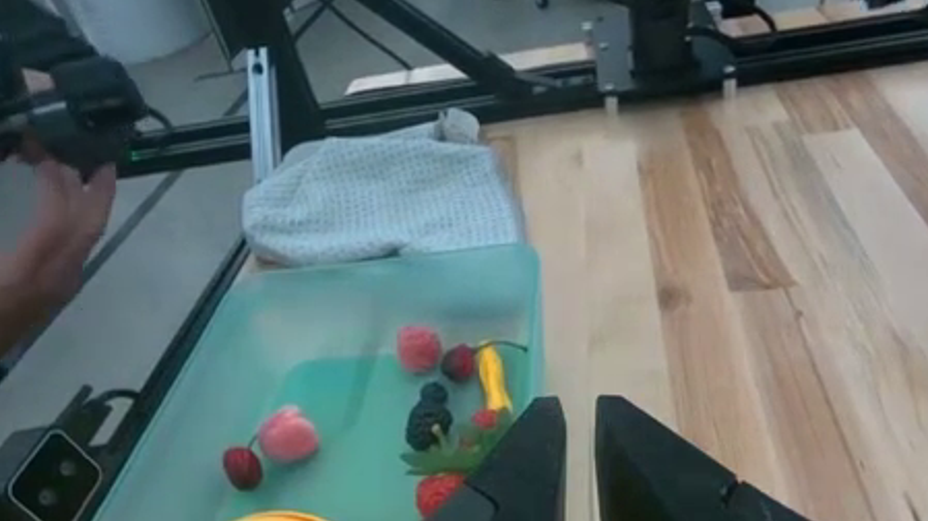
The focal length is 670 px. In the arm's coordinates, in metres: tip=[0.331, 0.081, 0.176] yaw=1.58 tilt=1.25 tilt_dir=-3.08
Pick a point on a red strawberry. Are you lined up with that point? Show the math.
Red strawberry: at (459, 360)
Spot straight below the gripper: below the image
Error right in the image ≈ -0.069 m
Error up in the image ≈ 0.205 m
Image right, in the arm's axes = (cos(yaw), sin(yaw)) = (cos(1.58), sin(1.58)) = (-0.009, 1.000)
Image up, in the arm's axes = (-sin(yaw), cos(yaw)) = (-1.000, -0.009)
Move = error right × image right + error up × image up = -0.069 × (-0.009, 1.000) + 0.205 × (-1.000, -0.009) = (-0.204, -0.071) m
Goal = tip + move = (0.331, 0.081) + (-0.204, -0.071) = (0.127, 0.010) m
Length of the move = √((-0.204)² + (-0.071)²) = 0.216 m
Lined up (within 0.02 m)? 0.216 ≥ 0.02, so no
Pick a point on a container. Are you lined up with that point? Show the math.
Container: at (294, 346)
Spot straight below the gripper: below the image
Error right in the image ≈ -0.181 m
Error up in the image ≈ 0.243 m
Image right, in the arm's axes = (cos(yaw), sin(yaw)) = (cos(1.58), sin(1.58)) = (-0.009, 1.000)
Image up, in the arm's axes = (-sin(yaw), cos(yaw)) = (-1.000, -0.009)
Move = error right × image right + error up × image up = -0.181 × (-0.009, 1.000) + 0.243 × (-1.000, -0.009) = (-0.241, -0.183) m
Goal = tip + move = (0.331, 0.081) + (-0.241, -0.183) = (0.090, -0.102) m
Length of the move = √((-0.241)² + (-0.183)²) = 0.303 m
Lined up (within 0.02 m)? 0.303 ≥ 0.02, so no
